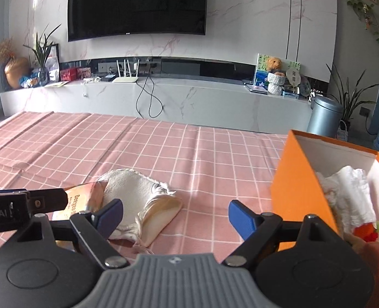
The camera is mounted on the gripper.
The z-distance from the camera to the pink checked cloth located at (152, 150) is 436 millimeters.
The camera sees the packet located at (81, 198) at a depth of 238 millimeters.
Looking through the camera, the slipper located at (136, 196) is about 302 millimeters away.
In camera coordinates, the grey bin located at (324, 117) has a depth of 1212 millimeters.
